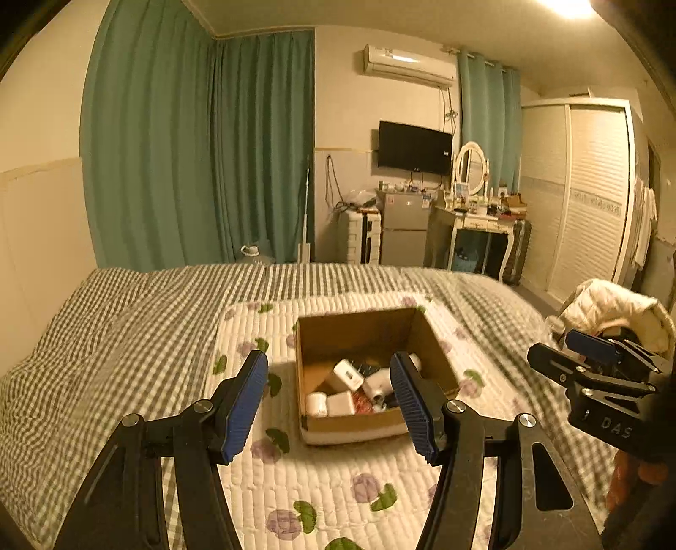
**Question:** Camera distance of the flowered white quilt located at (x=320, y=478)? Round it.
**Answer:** about 29 cm

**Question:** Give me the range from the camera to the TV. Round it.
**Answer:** about 201 cm

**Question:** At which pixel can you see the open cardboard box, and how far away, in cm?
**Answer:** (x=439, y=351), 37 cm

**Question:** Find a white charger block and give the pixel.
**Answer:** (x=347, y=374)

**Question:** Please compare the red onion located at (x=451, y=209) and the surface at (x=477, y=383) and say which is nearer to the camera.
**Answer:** no red onion in view

